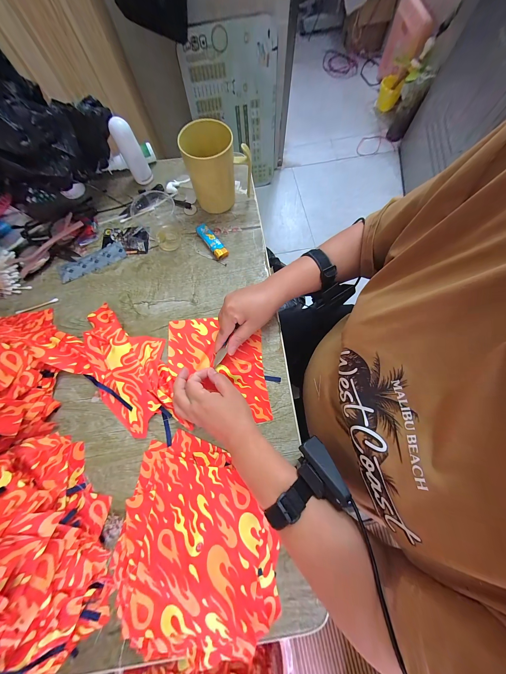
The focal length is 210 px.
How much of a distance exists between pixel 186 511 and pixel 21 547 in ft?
0.531

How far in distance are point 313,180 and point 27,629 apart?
1.858 m

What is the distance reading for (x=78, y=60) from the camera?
44.9cm

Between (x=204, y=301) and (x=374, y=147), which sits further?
(x=374, y=147)

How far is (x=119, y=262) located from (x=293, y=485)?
448mm

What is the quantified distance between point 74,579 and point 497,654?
0.393 metres

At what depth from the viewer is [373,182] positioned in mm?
1331

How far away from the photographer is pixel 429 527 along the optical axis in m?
0.157

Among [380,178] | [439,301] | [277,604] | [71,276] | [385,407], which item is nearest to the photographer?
[439,301]

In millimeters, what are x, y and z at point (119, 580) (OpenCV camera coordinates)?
(-172, 314, 276)

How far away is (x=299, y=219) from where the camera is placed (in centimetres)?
128.3

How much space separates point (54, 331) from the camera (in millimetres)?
347

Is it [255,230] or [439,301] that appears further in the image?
[255,230]

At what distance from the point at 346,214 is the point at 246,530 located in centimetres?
154.1

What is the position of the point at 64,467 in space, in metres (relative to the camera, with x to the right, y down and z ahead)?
(-0.268, 0.185, 0.304)

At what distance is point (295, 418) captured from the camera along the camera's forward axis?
12.76 inches

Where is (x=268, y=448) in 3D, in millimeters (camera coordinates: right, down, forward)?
(20, 142, 272)

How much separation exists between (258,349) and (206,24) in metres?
1.268

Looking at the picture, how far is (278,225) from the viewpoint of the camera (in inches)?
49.22

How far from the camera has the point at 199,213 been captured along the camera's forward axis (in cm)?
41.9

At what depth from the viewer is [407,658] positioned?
153 mm

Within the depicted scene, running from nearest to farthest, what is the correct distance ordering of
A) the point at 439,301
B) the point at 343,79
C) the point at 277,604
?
the point at 439,301 → the point at 277,604 → the point at 343,79

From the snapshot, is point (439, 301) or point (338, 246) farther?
point (338, 246)
